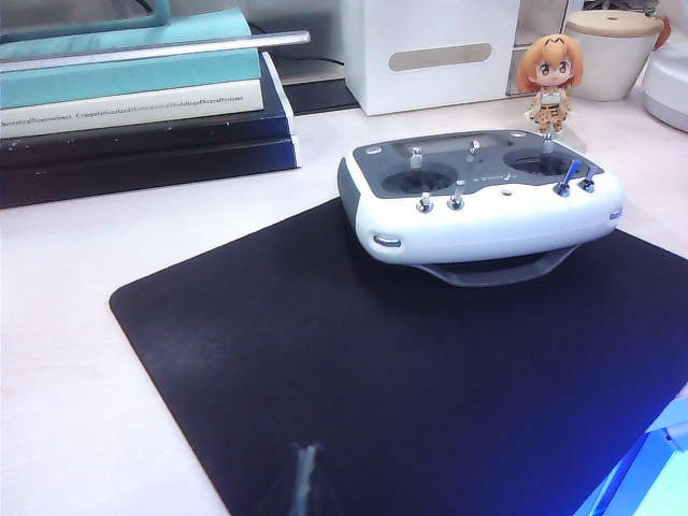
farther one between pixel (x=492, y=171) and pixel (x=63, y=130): pixel (x=63, y=130)
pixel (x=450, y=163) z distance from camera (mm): 334
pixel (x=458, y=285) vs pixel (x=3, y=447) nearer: pixel (x=3, y=447)
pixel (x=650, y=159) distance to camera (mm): 452
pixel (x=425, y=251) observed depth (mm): 288
